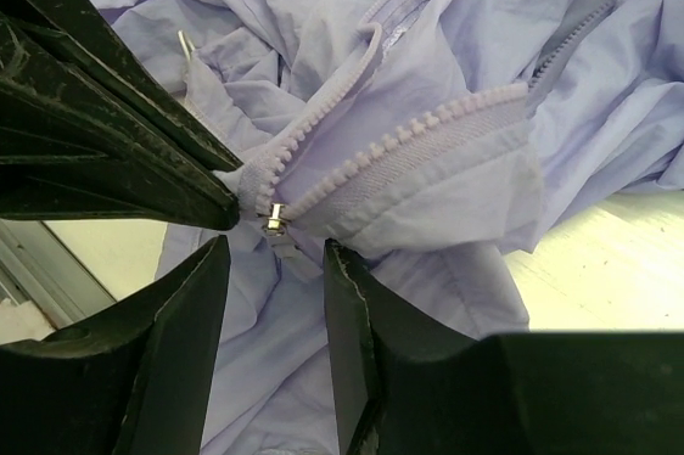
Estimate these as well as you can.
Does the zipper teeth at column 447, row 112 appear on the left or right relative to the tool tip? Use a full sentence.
To grasp the zipper teeth at column 447, row 112, the jaws have to slide right.
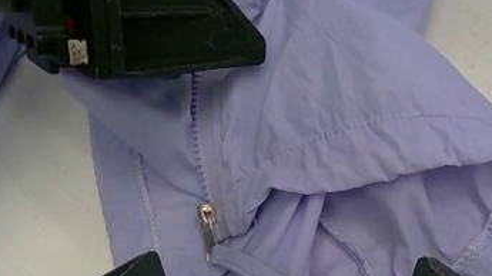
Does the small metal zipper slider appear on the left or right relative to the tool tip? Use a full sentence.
To grasp the small metal zipper slider, the jaws have to slide left.
